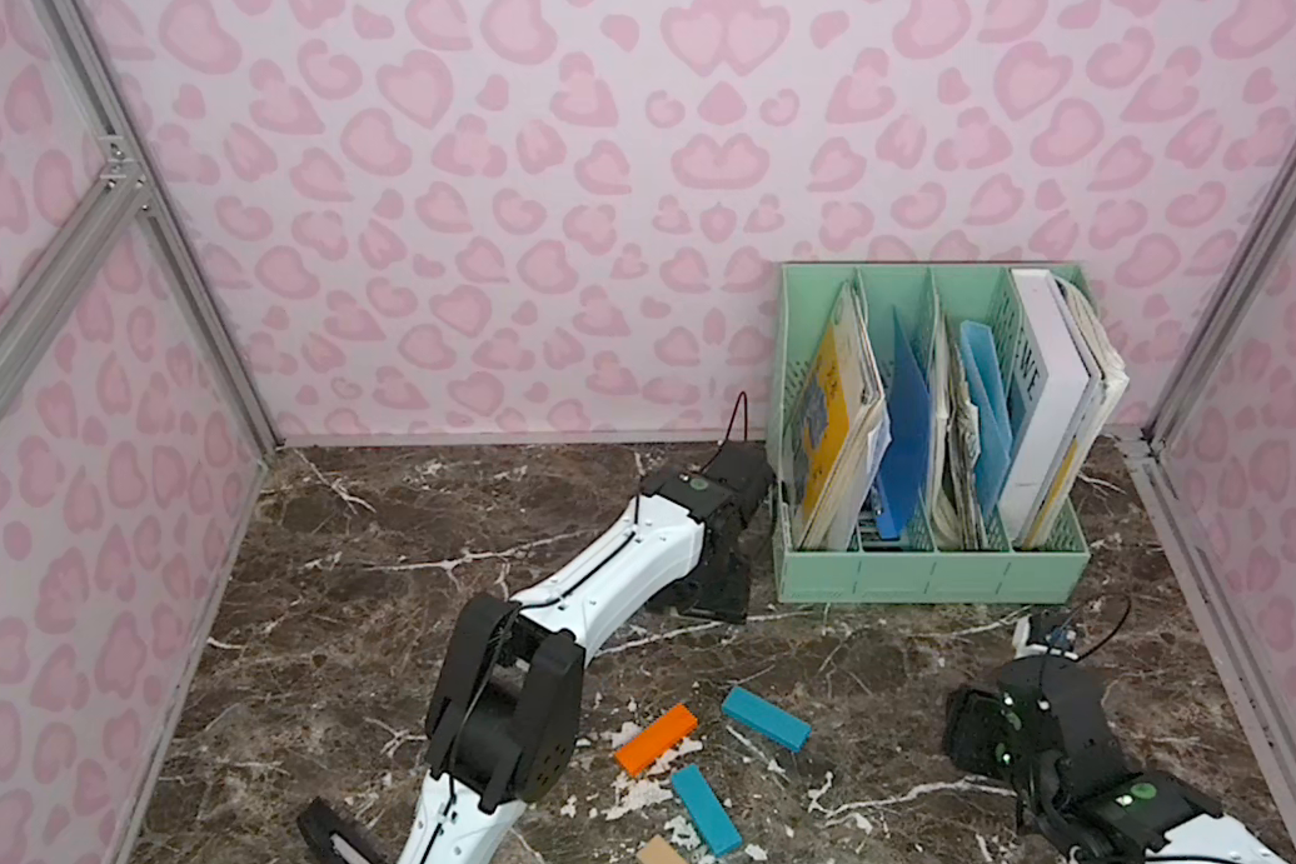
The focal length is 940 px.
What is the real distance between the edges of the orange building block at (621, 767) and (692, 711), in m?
0.092
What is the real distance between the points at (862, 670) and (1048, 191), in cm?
55.8
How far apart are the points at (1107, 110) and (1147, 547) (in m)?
0.499
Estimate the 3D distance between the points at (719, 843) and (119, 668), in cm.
63.8
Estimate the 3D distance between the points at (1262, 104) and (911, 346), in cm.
40.8
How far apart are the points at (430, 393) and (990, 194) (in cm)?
71.6
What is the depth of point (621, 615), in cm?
69.0
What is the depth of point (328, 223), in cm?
103.3
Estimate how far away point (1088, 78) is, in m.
0.924
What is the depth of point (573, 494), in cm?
117.5
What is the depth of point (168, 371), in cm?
106.4
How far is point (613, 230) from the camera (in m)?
1.051
